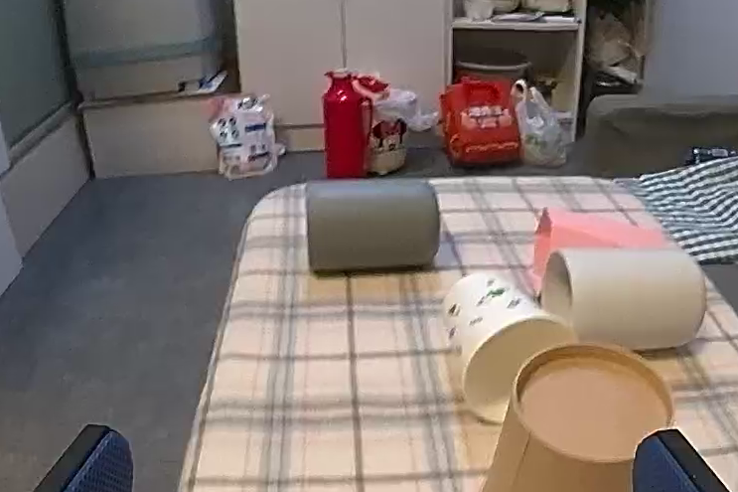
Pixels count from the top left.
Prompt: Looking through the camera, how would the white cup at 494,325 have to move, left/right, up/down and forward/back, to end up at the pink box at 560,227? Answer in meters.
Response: right by 0.068 m; up by 0.059 m; forward by 0.099 m

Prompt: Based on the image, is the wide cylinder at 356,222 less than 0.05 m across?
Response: no

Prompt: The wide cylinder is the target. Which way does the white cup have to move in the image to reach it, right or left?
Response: left

